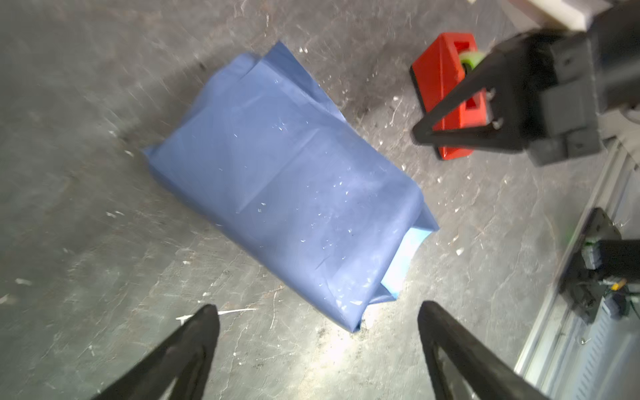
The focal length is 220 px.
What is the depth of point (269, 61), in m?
0.197
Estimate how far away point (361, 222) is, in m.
0.192
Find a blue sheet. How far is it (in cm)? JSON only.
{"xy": [265, 160], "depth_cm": 18.0}
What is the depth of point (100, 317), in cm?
19.2
